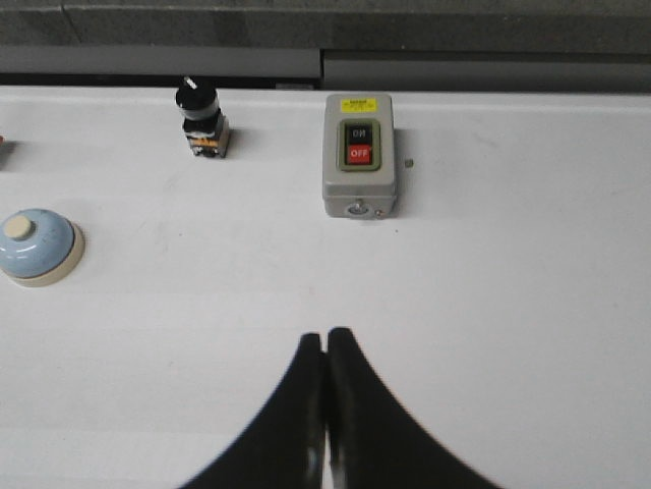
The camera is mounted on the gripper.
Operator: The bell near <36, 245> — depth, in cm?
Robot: Estimated at 38.1 cm.
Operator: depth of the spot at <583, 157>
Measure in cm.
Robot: The spot at <583, 157> sits about 45.0 cm away.
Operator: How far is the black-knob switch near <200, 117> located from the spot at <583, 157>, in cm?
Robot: About 33.6 cm apart.
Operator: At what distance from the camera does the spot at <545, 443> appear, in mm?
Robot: 329 mm, roughly.
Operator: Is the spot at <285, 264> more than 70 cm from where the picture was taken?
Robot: No.
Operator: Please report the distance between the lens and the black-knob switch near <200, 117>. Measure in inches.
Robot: Roughly 16.4 in from the viewpoint.
